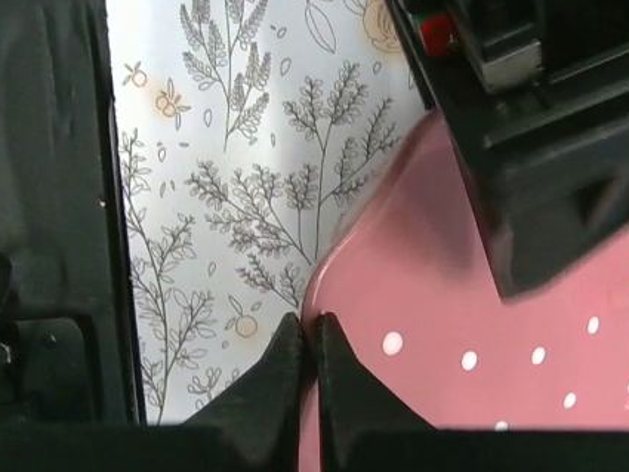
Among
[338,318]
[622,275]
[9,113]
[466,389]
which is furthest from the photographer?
[9,113]

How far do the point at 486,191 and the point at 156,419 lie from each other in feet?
0.647

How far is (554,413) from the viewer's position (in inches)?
7.68

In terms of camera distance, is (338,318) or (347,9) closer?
(338,318)

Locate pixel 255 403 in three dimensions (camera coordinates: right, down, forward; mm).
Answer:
(-9, 25, 87)

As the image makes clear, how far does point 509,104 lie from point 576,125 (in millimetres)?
11

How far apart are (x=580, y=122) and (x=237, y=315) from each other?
0.179 metres

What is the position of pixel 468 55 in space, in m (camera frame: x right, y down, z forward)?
(0.025, -0.030, 0.096)

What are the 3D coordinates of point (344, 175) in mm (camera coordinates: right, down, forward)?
(12, -25, 238)

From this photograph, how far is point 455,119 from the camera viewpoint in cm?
9.3

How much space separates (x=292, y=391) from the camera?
0.093 meters

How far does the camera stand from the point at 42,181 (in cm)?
23.3

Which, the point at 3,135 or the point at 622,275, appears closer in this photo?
the point at 622,275

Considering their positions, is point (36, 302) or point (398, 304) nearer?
point (398, 304)

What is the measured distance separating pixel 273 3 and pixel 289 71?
0.027m

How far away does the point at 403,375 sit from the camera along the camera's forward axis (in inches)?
6.54

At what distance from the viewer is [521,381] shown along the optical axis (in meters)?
0.185

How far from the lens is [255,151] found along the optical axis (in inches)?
9.28

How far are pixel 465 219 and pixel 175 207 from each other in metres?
0.122

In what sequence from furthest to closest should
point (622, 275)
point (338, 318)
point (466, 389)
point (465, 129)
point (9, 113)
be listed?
point (9, 113) → point (622, 275) → point (466, 389) → point (338, 318) → point (465, 129)

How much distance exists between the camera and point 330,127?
0.236 meters

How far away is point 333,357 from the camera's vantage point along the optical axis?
0.109 meters

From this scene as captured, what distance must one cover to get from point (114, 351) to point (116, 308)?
18mm
